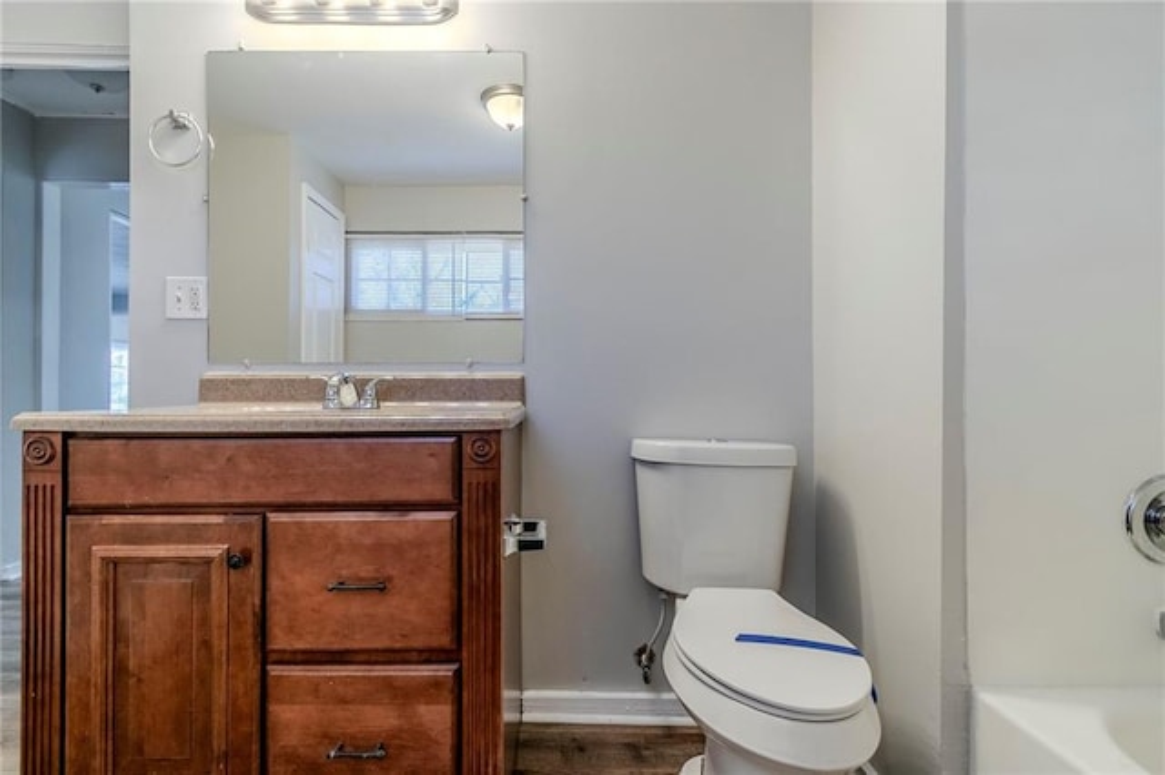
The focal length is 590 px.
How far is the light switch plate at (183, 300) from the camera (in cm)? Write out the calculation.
Opposite edges: (186, 276), (186, 319)
Real span ≈ 11.7 cm
Span in pixels = 319 - 276 = 43 px
Depth = focal length * real span / span in pixels = 590 * 11.7 / 43 = 160.5 cm
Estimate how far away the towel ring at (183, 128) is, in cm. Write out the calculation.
Opposite edges: (151, 156), (199, 121)
Real span ≈ 15.5 cm
Span in pixels = sqrt((199 - 151)^2 + (156 - 121)^2) = 59 px
Depth = focal length * real span / span in pixels = 590 * 15.5 / 59 = 155.0 cm
